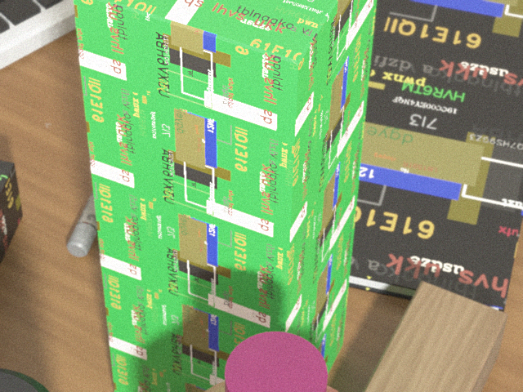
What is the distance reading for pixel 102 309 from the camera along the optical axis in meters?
0.66

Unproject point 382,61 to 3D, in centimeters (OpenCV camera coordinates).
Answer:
(6.0, -6.7, 74.8)

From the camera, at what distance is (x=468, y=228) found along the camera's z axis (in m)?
0.68

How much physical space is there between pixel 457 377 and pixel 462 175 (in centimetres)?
13.2

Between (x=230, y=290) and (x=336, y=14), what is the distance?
0.393 ft

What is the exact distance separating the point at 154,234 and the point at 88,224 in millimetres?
159

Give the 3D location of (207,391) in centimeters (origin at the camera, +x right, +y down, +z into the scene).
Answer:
(-1.7, 6.3, 48.7)

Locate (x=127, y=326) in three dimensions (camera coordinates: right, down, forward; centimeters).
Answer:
(-5.1, 5.0, 57.4)

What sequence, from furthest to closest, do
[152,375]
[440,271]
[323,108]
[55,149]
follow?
[55,149]
[440,271]
[152,375]
[323,108]

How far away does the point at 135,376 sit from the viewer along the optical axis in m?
0.60

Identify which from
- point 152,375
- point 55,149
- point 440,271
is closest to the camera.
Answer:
point 152,375

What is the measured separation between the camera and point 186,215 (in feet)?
1.66

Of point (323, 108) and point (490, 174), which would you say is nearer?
point (323, 108)

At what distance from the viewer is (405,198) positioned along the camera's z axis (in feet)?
2.26

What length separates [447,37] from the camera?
760 mm

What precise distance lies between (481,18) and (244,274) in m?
0.30

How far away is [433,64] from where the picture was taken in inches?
29.42

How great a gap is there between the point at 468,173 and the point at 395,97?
2.28 inches

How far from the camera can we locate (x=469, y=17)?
2.527 ft

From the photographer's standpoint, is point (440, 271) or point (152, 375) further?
point (440, 271)

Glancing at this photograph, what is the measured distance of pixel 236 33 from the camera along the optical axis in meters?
0.44

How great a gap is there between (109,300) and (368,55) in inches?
5.47
